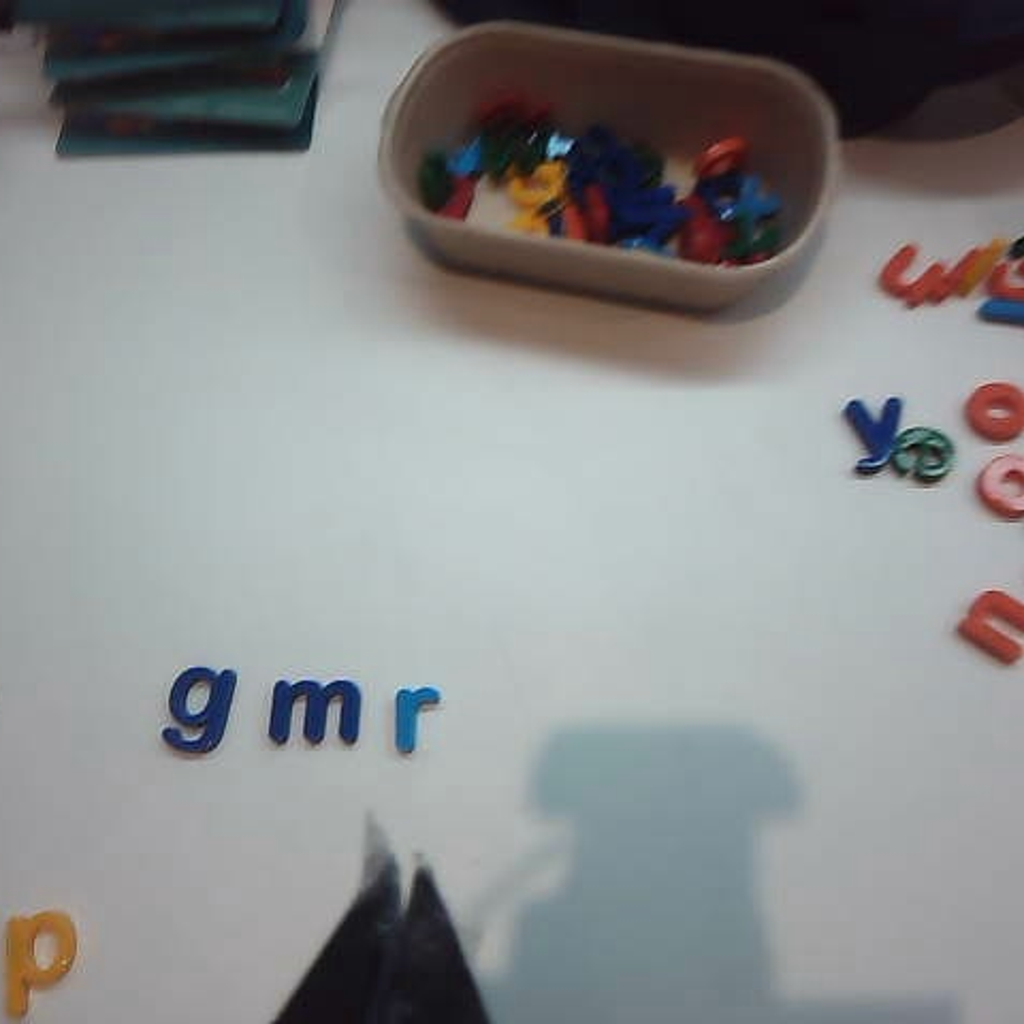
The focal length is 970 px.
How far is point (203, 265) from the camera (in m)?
0.46
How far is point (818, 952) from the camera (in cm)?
33.1
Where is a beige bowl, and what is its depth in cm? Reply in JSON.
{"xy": [673, 97], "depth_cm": 44.1}
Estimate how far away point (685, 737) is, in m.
0.36
